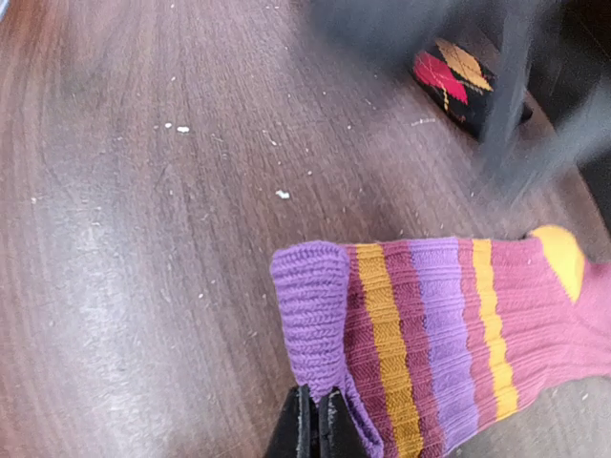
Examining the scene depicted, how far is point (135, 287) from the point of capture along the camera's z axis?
0.317ft

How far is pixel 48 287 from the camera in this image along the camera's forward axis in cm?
8.8

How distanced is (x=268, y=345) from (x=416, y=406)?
0.06 m

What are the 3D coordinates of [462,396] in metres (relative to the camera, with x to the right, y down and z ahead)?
(0.059, 0.065, 0.104)

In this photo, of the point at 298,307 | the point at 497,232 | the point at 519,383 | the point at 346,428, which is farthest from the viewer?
the point at 497,232

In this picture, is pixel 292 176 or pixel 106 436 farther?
pixel 292 176

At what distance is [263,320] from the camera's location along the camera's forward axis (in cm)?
10.3

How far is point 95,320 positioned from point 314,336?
73mm

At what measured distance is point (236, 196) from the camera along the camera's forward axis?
4.62 inches

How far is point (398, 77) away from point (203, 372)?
172 millimetres

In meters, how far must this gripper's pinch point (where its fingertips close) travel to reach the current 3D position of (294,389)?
0.01

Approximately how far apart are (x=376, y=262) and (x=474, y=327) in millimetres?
51

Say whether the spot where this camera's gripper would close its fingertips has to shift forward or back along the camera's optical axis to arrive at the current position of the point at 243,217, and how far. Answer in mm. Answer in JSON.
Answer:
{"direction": "forward", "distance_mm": 23}

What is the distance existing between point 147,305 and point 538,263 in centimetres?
17.4

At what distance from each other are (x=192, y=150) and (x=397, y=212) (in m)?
0.09

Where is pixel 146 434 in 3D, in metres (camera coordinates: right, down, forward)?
(-0.052, 0.066, 0.080)

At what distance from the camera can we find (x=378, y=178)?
13.5cm

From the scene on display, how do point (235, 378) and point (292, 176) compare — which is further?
point (292, 176)

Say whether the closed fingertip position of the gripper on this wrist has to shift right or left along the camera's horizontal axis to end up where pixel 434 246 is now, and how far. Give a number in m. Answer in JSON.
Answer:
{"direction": "right", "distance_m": 0.048}

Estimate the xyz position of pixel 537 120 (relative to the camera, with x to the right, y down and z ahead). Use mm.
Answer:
(172, -80, 194)

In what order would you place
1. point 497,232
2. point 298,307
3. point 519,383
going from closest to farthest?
point 298,307, point 519,383, point 497,232

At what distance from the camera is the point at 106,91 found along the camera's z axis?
0.12 meters

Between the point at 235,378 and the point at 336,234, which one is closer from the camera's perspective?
the point at 235,378

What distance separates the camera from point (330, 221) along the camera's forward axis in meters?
0.12

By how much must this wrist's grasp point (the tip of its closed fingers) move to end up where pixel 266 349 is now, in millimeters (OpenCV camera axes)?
(-16, -15, 8)

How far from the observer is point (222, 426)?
87 millimetres

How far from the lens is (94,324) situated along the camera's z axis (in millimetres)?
88
